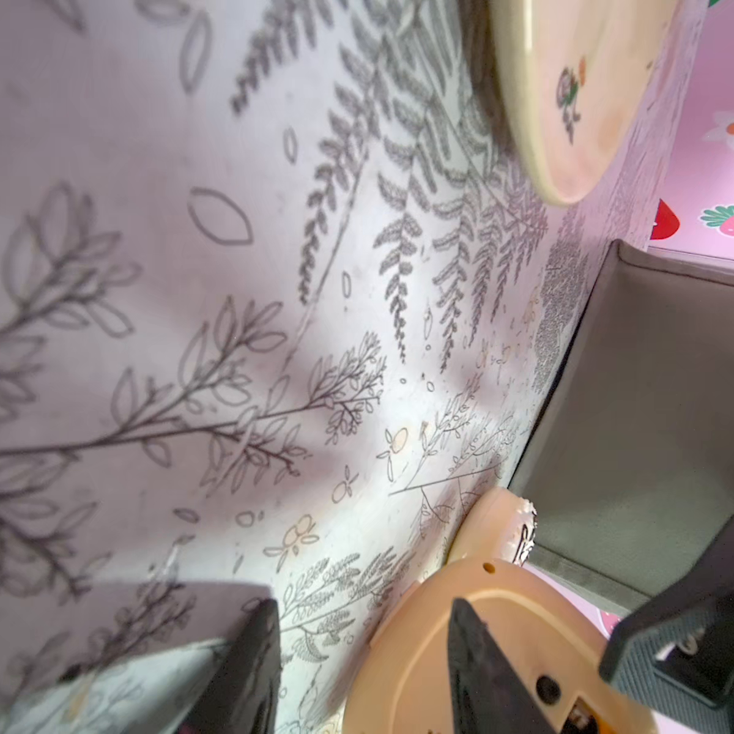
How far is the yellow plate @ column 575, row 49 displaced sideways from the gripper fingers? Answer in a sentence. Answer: The left/right gap between the gripper fingers and the yellow plate @ column 575, row 49 measures 5.1 centimetres right.
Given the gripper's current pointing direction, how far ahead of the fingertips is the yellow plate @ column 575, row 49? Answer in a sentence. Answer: In the pointing direction, the distance still to close between the jaws and the yellow plate @ column 575, row 49 is 6.3 centimetres.
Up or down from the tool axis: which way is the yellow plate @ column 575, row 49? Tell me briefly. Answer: You'd move up.
